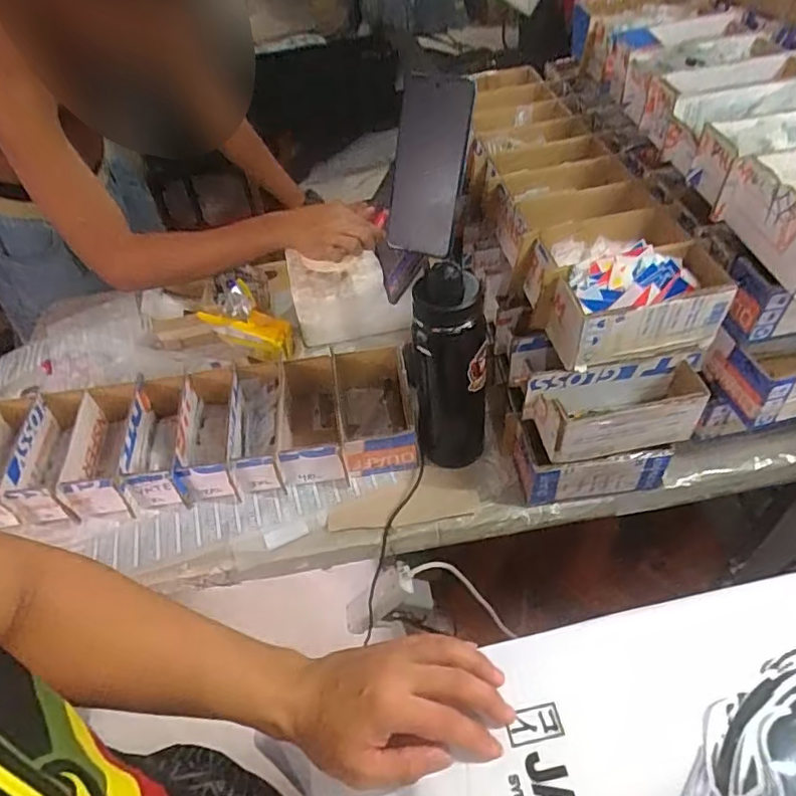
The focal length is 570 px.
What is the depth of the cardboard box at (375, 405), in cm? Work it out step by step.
Edges: (366, 350), (382, 474)
True span ≈ 16.1 cm
Span in the image = √((382 − 366)² + (474 − 350)²) = 125 px
Distance = focal length × true span / span in the image = 570 × 16.1 / 125 = 73.4 cm
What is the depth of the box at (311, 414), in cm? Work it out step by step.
Edges: (299, 360), (313, 484)
True span ≈ 16.1 cm
Span in the image = √((313 − 299)² + (484 − 360)²) = 125 px
Distance = focal length × true span / span in the image = 570 × 16.1 / 125 = 73.4 cm
